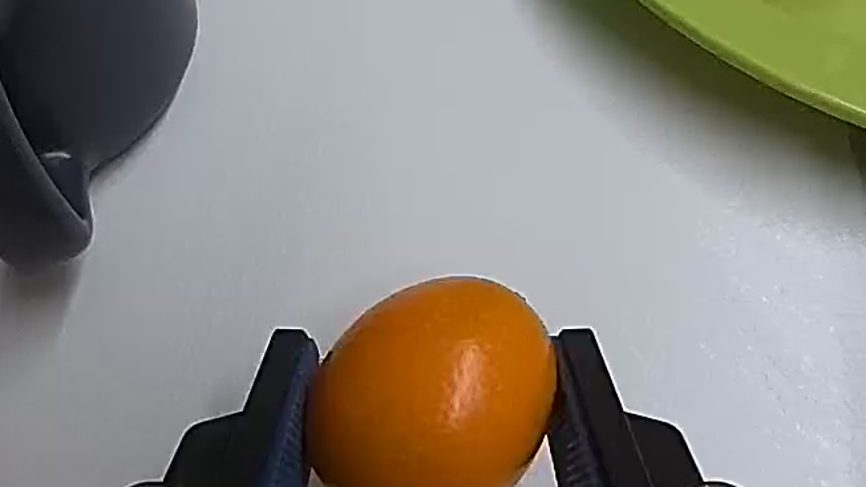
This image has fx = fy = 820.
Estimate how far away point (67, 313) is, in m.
0.160
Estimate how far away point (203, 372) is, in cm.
15.2
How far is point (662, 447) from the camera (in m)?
0.087
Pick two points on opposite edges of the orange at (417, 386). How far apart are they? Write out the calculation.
True size ≈ 2.8 cm
Edges: (351, 325), (517, 478)
Size in pixels = √((517 - 351)² + (478 - 325)²) = 226 px
